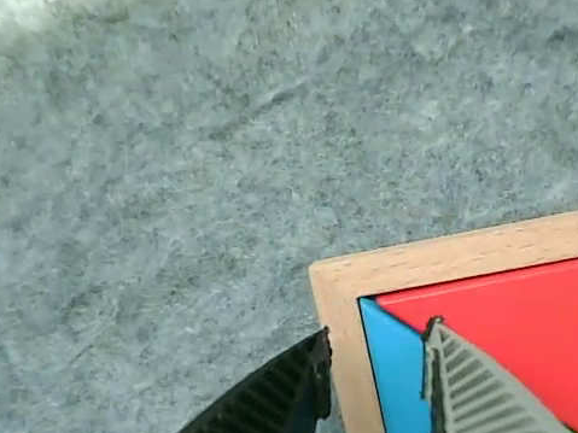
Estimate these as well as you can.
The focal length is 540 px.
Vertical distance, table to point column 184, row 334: 0.0 in.
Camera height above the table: 5.4 in.
